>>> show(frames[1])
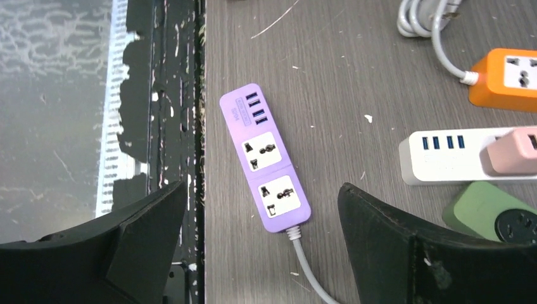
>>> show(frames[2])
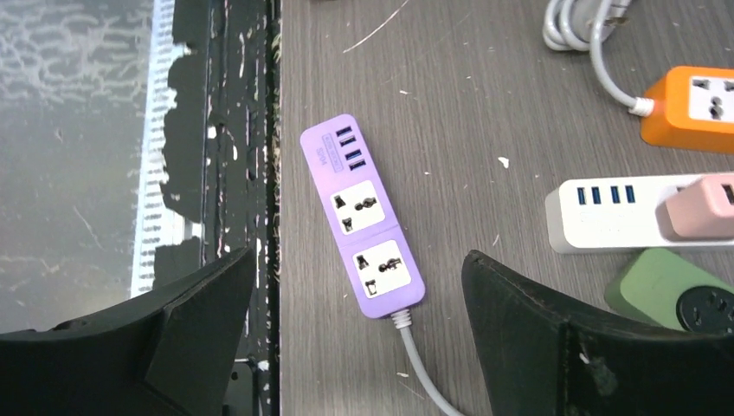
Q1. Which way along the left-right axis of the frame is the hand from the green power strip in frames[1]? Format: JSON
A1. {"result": "left"}

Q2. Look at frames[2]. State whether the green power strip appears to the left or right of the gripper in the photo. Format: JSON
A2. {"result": "right"}

